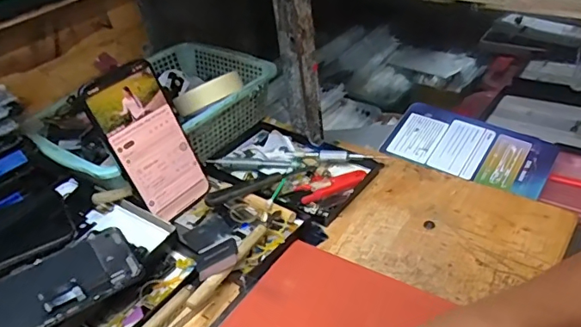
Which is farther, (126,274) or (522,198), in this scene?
(522,198)

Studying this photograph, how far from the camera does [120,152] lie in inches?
18.52

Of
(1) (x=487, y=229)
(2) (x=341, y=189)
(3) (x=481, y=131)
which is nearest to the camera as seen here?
(1) (x=487, y=229)

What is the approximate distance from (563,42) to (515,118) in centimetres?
18.2

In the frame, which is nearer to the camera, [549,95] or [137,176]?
[137,176]

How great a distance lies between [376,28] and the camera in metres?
0.953

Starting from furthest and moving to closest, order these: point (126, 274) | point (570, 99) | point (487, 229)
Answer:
point (570, 99) → point (487, 229) → point (126, 274)

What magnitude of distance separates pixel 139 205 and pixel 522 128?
0.471m

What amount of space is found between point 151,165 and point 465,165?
13.36 inches

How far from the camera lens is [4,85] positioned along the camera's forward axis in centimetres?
54.3

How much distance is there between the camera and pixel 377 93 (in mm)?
861

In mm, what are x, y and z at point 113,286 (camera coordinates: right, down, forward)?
(-136, 95, 380)

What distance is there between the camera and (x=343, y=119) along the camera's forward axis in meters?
0.808

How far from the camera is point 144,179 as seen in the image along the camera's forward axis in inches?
19.29

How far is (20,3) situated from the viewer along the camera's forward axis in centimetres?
47.2

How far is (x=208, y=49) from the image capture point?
0.683m

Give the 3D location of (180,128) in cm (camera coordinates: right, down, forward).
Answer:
(-11.4, -3.6, 51.5)

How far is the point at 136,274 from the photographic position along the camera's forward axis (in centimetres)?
38.8

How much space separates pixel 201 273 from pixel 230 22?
644 mm

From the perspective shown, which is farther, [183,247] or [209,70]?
[209,70]

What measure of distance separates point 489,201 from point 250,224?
242mm

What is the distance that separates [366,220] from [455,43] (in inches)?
20.98

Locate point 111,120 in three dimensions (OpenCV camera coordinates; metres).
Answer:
(-0.166, -0.039, 0.463)
